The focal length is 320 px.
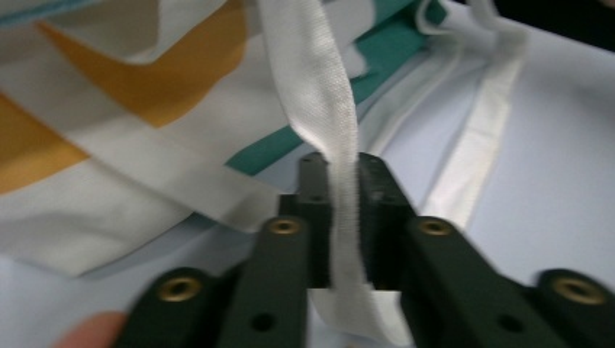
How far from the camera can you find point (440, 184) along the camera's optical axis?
0.603ft

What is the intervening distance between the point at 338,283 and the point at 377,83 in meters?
0.175

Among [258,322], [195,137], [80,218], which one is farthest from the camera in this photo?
[195,137]

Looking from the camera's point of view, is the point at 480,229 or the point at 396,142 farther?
the point at 396,142

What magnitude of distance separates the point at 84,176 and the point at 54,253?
3.5cm

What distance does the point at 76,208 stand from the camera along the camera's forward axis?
12.8cm

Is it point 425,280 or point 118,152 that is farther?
point 118,152

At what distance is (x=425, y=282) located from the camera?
0.197ft

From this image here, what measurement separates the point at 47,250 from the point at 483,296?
0.159m

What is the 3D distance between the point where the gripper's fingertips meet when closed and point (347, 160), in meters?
0.020

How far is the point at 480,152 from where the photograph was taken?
20.0 centimetres

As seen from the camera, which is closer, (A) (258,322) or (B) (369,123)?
(A) (258,322)

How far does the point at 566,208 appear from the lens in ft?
0.584

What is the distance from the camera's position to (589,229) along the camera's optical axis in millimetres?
171

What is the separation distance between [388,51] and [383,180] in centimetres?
18.4

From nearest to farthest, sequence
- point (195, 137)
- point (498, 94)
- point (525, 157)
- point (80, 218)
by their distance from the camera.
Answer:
point (80, 218) → point (195, 137) → point (525, 157) → point (498, 94)

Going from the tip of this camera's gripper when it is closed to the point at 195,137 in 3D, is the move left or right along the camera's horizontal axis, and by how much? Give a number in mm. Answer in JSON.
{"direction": "left", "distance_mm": 68}

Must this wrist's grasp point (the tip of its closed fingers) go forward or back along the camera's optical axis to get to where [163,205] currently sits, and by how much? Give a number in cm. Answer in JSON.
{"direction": "forward", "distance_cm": 3.9}

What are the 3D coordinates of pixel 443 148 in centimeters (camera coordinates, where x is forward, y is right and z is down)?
(20.2, 8.7, -1.6)

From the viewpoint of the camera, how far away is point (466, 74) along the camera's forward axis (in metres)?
0.249

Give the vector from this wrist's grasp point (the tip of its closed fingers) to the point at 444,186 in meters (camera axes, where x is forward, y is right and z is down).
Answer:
(0.071, 0.070, 0.005)

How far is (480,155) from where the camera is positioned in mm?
198

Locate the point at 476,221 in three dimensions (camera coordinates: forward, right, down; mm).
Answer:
(171, 93, 26)

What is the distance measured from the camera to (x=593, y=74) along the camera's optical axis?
260 millimetres

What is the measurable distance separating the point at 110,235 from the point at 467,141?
0.688ft

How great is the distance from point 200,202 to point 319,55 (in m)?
0.093

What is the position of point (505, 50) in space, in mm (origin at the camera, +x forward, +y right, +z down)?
(268, 170, -107)
